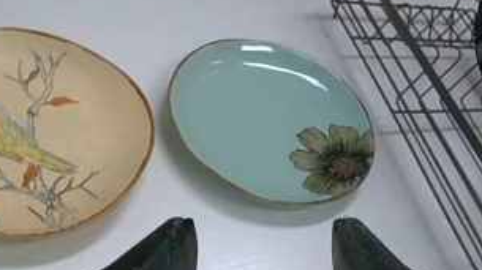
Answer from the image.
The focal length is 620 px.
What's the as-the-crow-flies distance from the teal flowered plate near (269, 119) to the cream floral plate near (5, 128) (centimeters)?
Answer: 22.6 centimeters
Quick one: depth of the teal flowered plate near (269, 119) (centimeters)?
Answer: 57.6 centimeters
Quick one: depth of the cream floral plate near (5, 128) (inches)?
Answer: 18.3 inches
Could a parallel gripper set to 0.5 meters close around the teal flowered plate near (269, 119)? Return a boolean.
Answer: true
